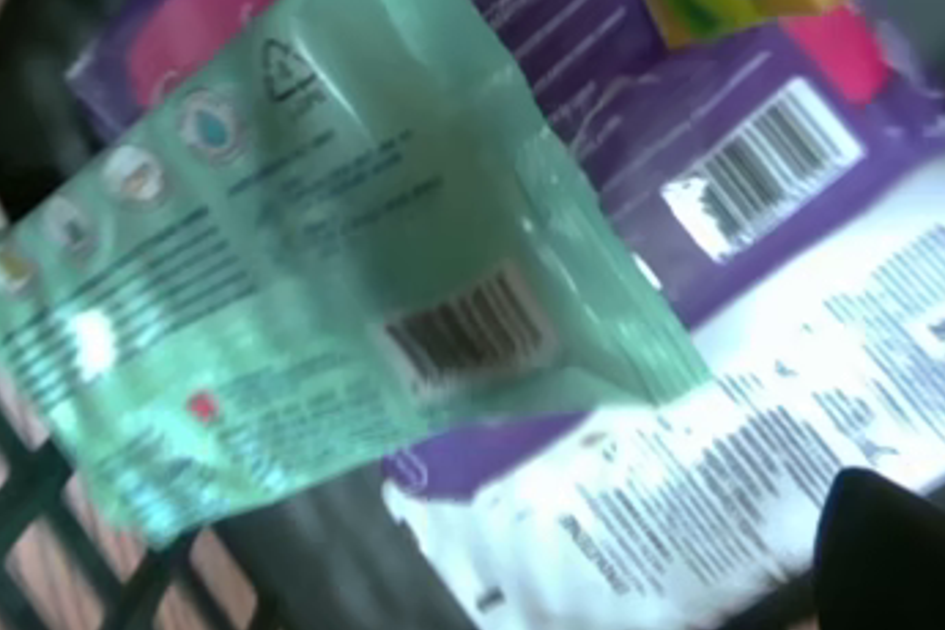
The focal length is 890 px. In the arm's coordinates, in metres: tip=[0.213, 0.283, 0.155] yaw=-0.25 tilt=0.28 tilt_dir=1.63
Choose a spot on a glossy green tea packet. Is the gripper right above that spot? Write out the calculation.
Glossy green tea packet: at (324, 275)
Where the gripper would land: (367, 337)
Gap right in the picture ≈ -0.008 m
Gap up in the picture ≈ 0.010 m
Picture right, in the arm's axes = (cos(yaw), sin(yaw)) = (cos(-0.25), sin(-0.25)) = (0.969, -0.247)
Picture up, in the arm's axes = (-sin(yaw), cos(yaw)) = (0.247, 0.969)
Move = gap right × picture right + gap up × picture up = -0.008 × (0.969, -0.247) + 0.010 × (0.247, 0.969) = (-0.005, 0.012) m
New position = tip + move = (0.213, 0.283) + (-0.005, 0.012) = (0.208, 0.295) m
Length of the move = √((-0.005)² + 0.012²) = 0.013 m
Lined up (within 0.02 m)? 0.013 < 0.02, so yes
